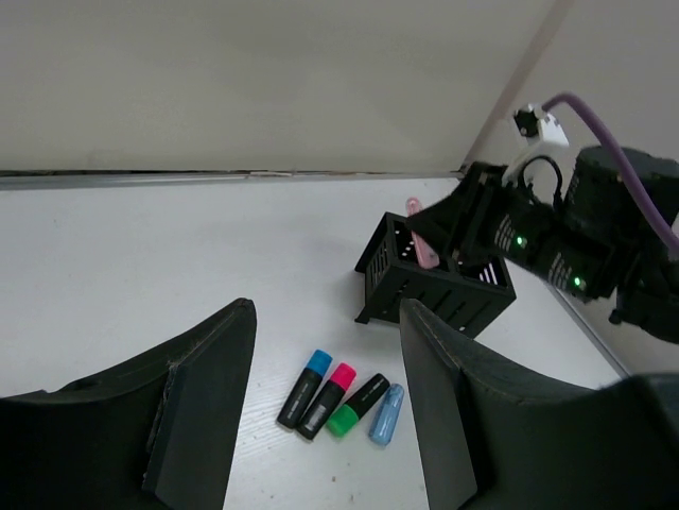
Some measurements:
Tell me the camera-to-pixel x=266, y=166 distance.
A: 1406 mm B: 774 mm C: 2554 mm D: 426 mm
B

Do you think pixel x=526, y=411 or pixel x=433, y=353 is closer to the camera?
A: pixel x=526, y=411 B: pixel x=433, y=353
A

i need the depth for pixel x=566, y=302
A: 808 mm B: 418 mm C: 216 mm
A

